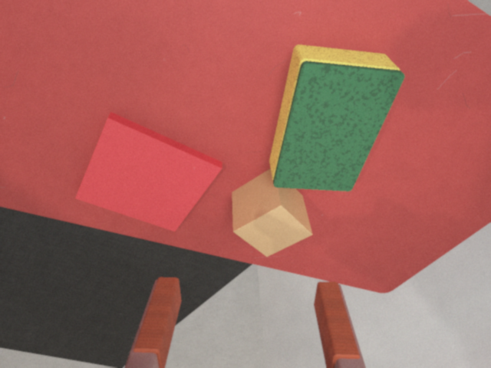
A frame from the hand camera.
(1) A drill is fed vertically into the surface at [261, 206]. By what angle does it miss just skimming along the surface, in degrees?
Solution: 0
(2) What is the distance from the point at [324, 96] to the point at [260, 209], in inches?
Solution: 4
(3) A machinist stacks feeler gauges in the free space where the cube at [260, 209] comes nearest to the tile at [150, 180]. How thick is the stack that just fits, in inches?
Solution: 1
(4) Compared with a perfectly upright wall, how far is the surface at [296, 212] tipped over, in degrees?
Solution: 0
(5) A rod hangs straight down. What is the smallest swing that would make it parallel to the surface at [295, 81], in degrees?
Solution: 2
